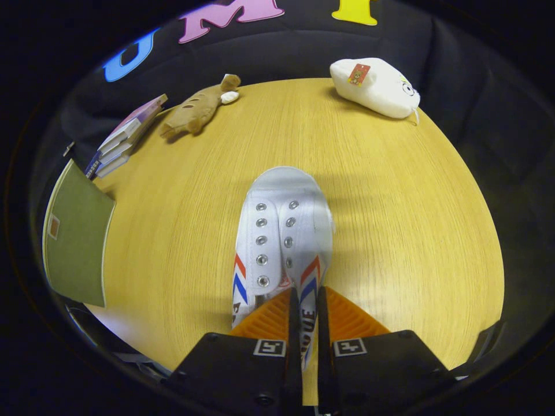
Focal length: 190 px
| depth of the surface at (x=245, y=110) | 38 cm |
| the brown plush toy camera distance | 33 cm |
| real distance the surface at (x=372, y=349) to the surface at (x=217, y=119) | 48 cm |
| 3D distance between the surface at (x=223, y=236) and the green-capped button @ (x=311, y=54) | green-capped button not found |
